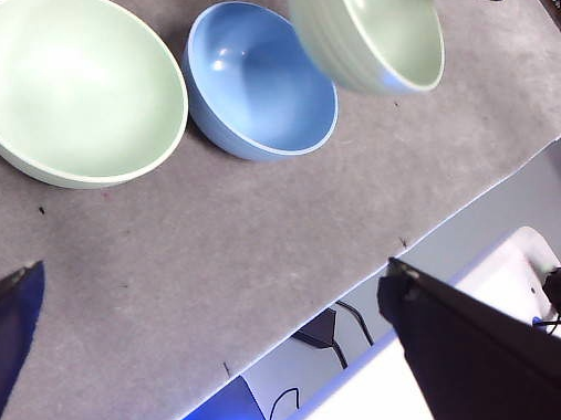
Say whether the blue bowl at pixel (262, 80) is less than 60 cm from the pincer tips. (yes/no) Yes
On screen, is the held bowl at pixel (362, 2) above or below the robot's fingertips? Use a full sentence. The held bowl at pixel (362, 2) appears above the robot's fingertips in the image.
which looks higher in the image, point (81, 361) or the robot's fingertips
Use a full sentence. The robot's fingertips are higher in the image.
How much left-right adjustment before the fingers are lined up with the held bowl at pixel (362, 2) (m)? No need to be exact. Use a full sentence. I need to move sideways to line up with the held bowl at pixel (362, 2), and the move is 0.12 m to the right.
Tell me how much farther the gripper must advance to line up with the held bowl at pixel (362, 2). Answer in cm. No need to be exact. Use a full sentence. The along-axis distance from the fingertips to the held bowl at pixel (362, 2) works out to 30 cm.
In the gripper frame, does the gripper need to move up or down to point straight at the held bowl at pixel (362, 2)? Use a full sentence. In the gripper's frame, pointing straight at the held bowl at pixel (362, 2) requires the gripper to move up.
